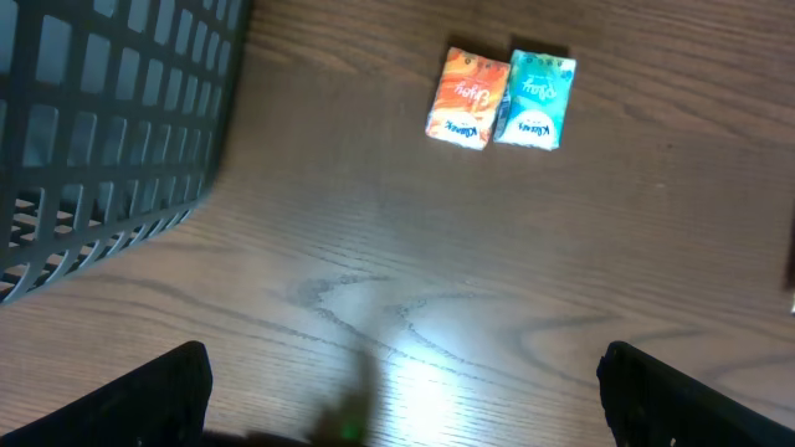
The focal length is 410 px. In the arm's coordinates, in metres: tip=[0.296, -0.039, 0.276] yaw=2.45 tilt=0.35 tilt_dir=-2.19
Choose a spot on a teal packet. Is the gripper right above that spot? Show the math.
Teal packet: pixel (534, 103)
Where the gripper would land: (408, 228)
Error right in the picture ≈ 0.101 m
Error up in the picture ≈ 0.107 m
Picture right, in the arm's axes = (cos(yaw), sin(yaw)) = (cos(2.45), sin(2.45)) = (-0.770, 0.638)
Picture up, in the arm's axes = (-sin(yaw), cos(yaw)) = (-0.638, -0.770)
Move = error right × picture right + error up × picture up = 0.101 × (-0.770, 0.638) + 0.107 × (-0.638, -0.770) = (-0.146, -0.018) m
New position = tip + move = (0.296, -0.039) + (-0.146, -0.018) = (0.150, -0.057) m
Length of the move = √((-0.146)² + (-0.018)²) = 0.147 m
Lined up (within 0.02 m)? 0.147 ≥ 0.02, so no
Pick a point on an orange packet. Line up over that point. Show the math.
Orange packet: pixel (473, 81)
Where the gripper would land: (408, 228)
Error right in the picture ≈ 0.052 m
Error up in the picture ≈ 0.126 m
Picture right, in the arm's axes = (cos(yaw), sin(yaw)) = (cos(2.45), sin(2.45)) = (-0.770, 0.638)
Picture up, in the arm's axes = (-sin(yaw), cos(yaw)) = (-0.638, -0.770)
Move = error right × picture right + error up × picture up = 0.052 × (-0.770, 0.638) + 0.126 × (-0.638, -0.770) = (-0.120, -0.064) m
New position = tip + move = (0.296, -0.039) + (-0.120, -0.064) = (0.176, -0.103) m
Length of the move = √((-0.120)² + (-0.064)²) = 0.136 m
Lined up before the move (within 0.02 m)? 0.136 ≥ 0.02, so no
